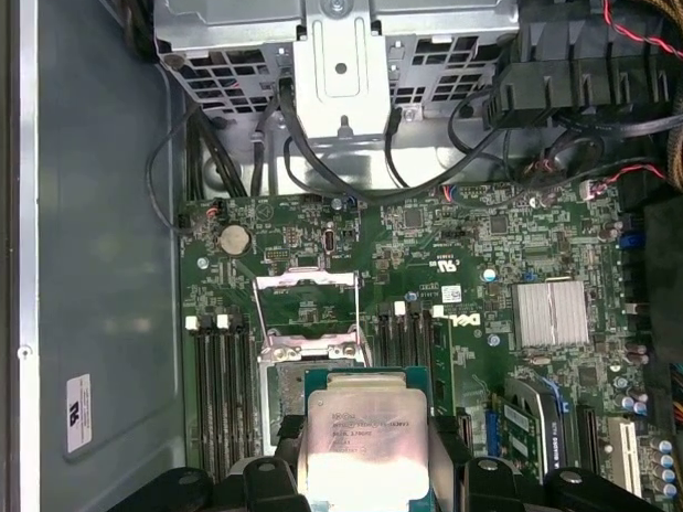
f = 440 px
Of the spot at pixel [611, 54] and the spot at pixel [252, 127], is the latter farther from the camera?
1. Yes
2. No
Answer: 1
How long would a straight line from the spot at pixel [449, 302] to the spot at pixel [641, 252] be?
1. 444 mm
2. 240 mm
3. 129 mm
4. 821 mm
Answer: 3
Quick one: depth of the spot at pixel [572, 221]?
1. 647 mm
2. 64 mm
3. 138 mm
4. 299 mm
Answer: 4
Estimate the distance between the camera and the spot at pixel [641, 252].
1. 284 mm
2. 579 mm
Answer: 1
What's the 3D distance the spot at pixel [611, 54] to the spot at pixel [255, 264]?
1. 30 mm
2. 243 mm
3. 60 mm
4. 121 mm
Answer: 2
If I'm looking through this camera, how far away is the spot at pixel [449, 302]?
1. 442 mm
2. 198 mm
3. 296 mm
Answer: 3
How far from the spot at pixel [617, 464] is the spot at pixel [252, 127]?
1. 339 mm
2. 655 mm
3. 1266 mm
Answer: 1
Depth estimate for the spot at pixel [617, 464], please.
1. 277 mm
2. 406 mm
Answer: 1
